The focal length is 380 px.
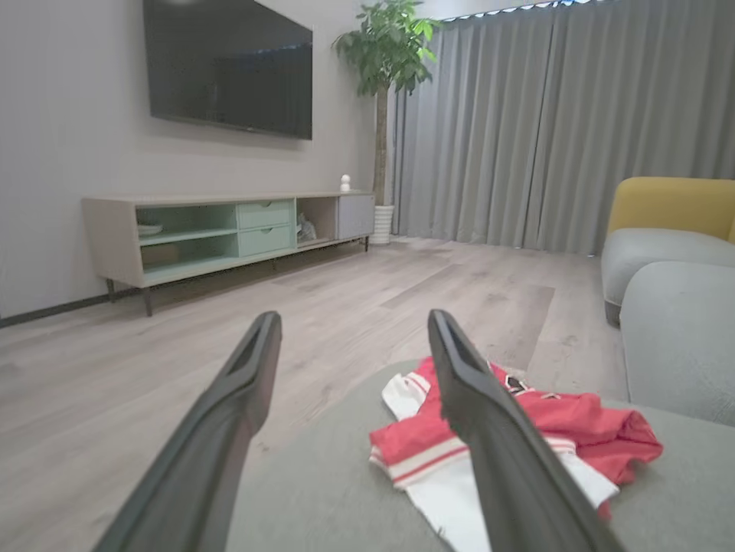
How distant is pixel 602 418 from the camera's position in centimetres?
32.1

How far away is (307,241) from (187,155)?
0.91 metres

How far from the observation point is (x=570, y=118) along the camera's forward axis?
3.21 m

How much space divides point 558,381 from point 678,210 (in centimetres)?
183.1

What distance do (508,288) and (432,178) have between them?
6.442 ft

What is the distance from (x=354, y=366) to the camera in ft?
4.06

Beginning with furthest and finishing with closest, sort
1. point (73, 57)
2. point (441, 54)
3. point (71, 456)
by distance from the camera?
point (441, 54) → point (73, 57) → point (71, 456)

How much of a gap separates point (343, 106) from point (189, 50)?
1.49 meters

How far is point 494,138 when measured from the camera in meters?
3.51

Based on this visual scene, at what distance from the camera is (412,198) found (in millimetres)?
3962

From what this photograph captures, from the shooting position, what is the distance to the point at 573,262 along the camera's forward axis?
2957mm

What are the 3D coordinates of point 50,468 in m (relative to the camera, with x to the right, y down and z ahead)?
(-0.689, 0.417, 0.742)

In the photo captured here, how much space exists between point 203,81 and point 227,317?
1.24 metres

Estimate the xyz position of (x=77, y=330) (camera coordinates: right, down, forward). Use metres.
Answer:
(-1.174, 0.218, 1.438)

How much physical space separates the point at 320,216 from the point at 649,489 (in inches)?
102.03

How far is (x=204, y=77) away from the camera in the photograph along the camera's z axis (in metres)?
1.92

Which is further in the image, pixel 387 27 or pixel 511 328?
pixel 387 27

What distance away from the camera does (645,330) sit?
945mm

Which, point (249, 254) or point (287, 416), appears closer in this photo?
point (287, 416)

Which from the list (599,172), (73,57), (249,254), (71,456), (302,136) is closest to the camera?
(71,456)

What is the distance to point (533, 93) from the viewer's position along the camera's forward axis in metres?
3.30

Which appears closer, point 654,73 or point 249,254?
point 249,254

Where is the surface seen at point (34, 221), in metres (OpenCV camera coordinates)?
(-1.376, -0.229, 1.462)
